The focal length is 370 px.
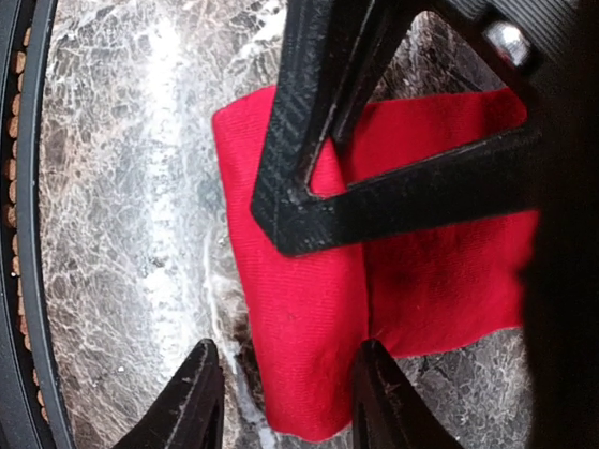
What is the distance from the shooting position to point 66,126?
100mm

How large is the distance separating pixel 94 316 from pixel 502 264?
5.19 inches

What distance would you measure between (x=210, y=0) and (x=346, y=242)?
0.293 feet

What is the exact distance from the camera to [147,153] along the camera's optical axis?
0.10 m

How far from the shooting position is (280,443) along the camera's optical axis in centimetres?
11.3

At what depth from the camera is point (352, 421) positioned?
90mm

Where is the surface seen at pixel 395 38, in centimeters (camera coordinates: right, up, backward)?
(2.0, 3.9, -6.8)

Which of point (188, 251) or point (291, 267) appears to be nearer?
point (291, 267)

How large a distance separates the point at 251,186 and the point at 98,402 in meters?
0.10

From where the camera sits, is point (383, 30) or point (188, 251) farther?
point (188, 251)

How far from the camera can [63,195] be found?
0.10m

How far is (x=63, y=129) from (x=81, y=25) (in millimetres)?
37

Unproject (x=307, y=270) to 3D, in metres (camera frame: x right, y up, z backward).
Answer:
(0.002, -0.010, -0.079)

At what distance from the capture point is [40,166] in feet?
0.33

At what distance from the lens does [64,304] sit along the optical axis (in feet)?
0.34

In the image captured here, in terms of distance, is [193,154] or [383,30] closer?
[383,30]

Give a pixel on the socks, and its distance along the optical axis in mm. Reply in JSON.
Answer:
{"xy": [307, 282], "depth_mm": 79}

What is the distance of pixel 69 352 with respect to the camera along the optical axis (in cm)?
10.6
